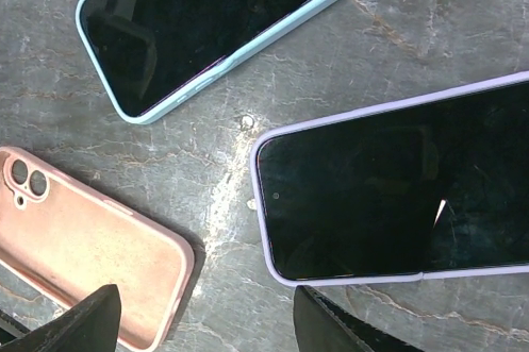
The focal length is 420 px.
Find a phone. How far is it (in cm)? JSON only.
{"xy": [432, 185], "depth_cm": 16.9}
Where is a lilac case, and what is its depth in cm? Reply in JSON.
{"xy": [440, 95], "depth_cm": 16.3}
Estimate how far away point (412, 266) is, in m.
0.177
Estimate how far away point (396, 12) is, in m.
0.174
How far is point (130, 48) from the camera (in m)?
0.213
